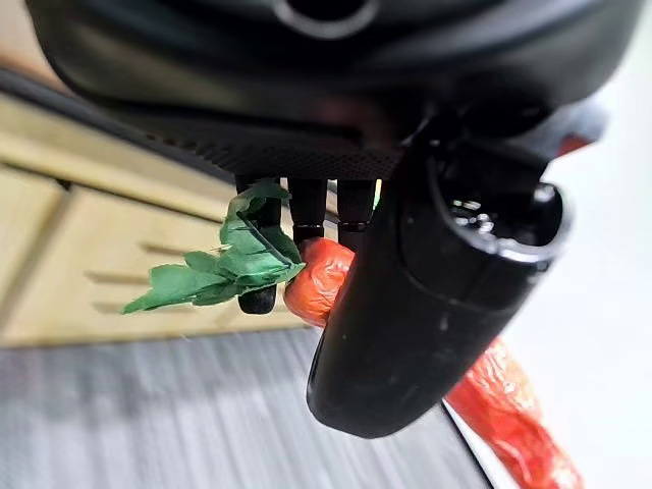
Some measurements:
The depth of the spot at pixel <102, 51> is 0.045 m.
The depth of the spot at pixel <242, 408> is 0.869 m.
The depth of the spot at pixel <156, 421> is 0.702 m.
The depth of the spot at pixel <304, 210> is 0.152 m.
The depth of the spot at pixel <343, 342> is 0.073 m.
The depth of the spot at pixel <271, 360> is 1.057 m.
